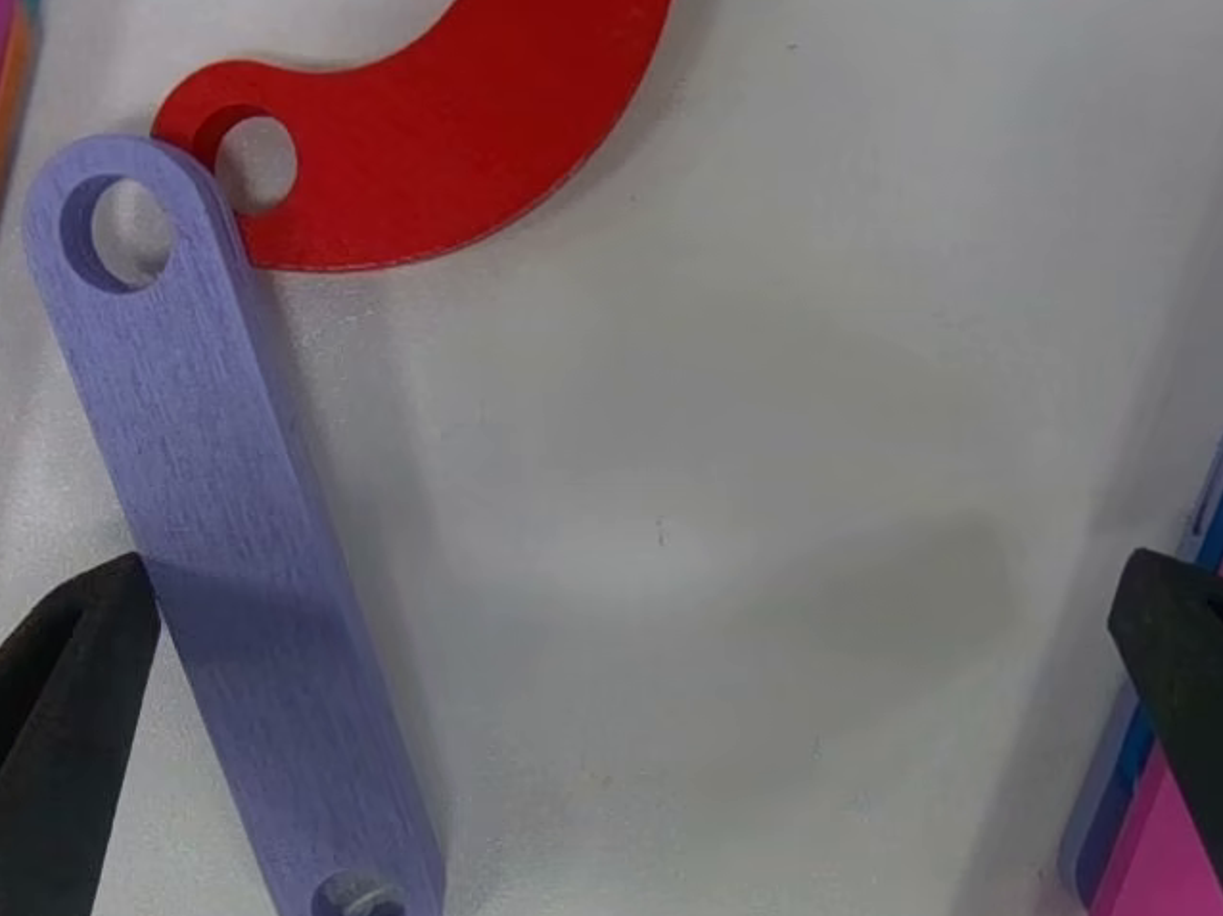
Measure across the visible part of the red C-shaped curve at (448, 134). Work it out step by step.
Physical size ≈ 1.9 cm
Edges: (413, 40), (487, 235)
Apparent size = √((487 - 413)² + (235 - 40)²) = 209 px
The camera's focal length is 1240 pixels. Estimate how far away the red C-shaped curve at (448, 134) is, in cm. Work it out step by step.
Depth = focal length × physical size / apparent size = 1240 × 1.9 / 209 = 11.3 cm
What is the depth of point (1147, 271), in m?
0.127
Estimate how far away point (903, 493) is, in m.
0.131
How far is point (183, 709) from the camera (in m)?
0.134
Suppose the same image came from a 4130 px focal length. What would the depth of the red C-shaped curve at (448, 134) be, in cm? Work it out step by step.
Depth = focal length × physical size / apparent size = 4130 × 1.9 / 209 = 37.5 cm
